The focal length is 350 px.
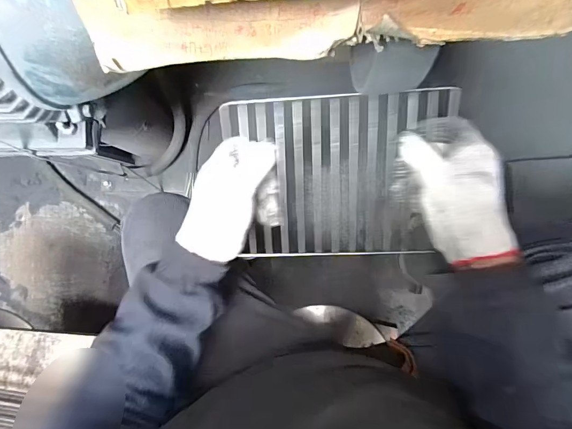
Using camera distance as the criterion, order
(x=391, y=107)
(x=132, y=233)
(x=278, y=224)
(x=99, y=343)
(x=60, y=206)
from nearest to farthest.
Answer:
(x=99, y=343) → (x=391, y=107) → (x=278, y=224) → (x=132, y=233) → (x=60, y=206)

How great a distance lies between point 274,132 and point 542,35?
238 millimetres

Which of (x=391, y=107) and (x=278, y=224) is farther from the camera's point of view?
(x=278, y=224)

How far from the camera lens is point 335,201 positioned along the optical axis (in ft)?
1.373

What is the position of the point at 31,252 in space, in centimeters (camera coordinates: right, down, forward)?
(-73.0, 11.0, 95.8)

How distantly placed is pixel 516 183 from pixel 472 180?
0.687 m

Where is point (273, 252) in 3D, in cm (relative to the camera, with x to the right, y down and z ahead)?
(-1.7, 4.8, 44.0)

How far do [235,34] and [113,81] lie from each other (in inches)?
6.51

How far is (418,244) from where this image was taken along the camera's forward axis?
430 mm

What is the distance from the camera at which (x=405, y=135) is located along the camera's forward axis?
1.275 feet

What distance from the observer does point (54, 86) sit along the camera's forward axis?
321 millimetres

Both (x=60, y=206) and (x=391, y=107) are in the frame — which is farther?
(x=60, y=206)

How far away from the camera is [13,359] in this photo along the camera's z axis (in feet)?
1.483

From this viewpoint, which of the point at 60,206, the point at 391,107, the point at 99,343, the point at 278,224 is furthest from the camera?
the point at 60,206

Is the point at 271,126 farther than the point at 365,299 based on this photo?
No

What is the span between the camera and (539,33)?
0.269 meters

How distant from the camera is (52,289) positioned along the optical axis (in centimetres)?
95.3

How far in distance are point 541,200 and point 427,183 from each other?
754 millimetres

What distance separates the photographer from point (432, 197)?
0.364 m

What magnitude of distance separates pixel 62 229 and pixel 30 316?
266 millimetres

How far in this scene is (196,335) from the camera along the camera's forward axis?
35.3 centimetres

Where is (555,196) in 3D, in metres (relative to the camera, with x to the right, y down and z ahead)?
(0.666, -0.044, 0.932)

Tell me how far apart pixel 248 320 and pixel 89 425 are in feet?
0.735
